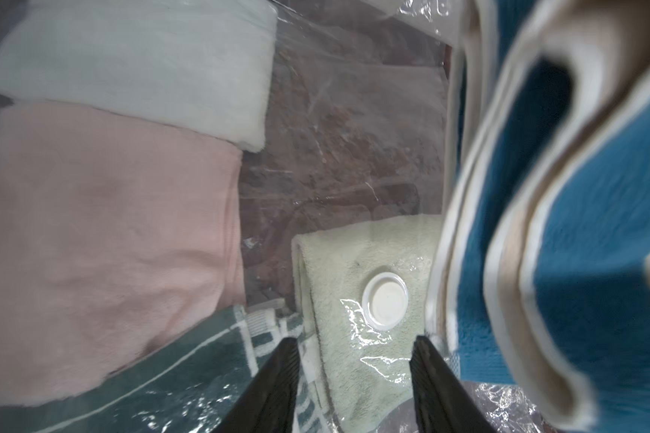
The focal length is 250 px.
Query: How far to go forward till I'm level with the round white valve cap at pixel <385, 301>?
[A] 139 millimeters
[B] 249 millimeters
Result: [A]
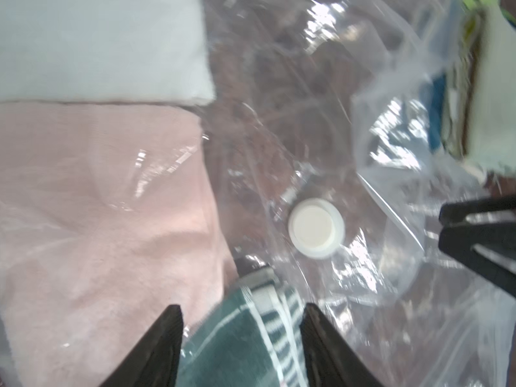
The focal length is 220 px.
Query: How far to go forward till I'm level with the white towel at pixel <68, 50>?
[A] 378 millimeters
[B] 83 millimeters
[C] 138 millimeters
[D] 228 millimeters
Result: [C]
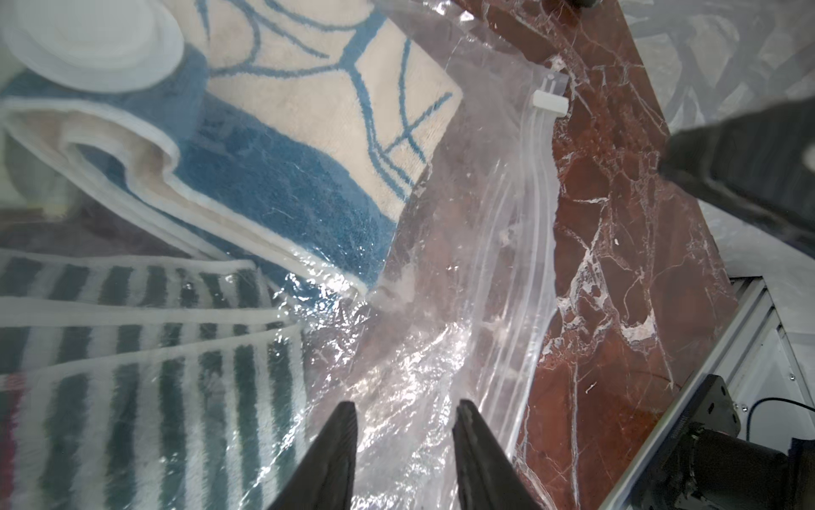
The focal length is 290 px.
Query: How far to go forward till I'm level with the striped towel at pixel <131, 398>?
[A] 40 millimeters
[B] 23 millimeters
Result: [B]
